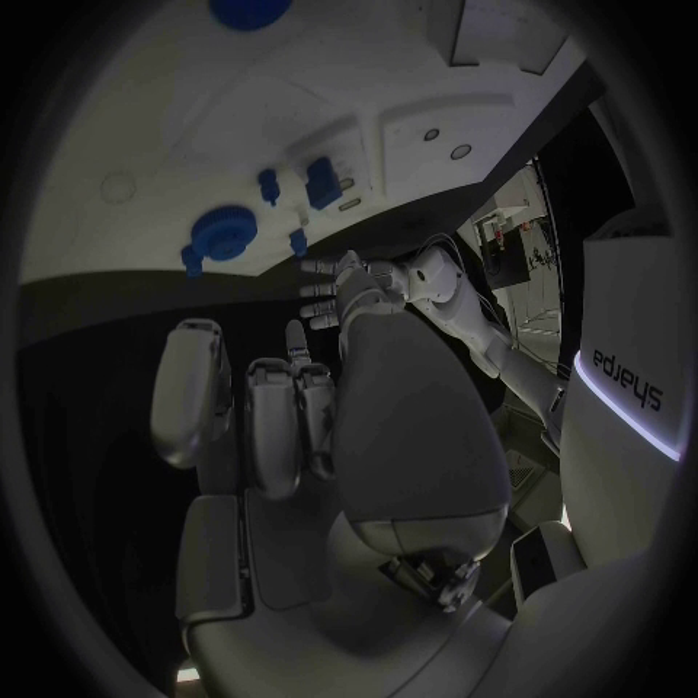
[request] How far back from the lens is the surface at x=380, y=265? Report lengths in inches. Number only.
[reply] 12.7
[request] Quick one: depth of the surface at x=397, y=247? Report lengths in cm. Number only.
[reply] 50.7
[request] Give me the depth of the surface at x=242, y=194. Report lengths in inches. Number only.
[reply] 4.8
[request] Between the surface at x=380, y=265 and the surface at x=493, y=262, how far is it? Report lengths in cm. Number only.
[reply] 150.5
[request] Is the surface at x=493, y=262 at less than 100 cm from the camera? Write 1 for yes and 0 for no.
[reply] 0
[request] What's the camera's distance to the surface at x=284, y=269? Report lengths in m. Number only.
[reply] 0.351
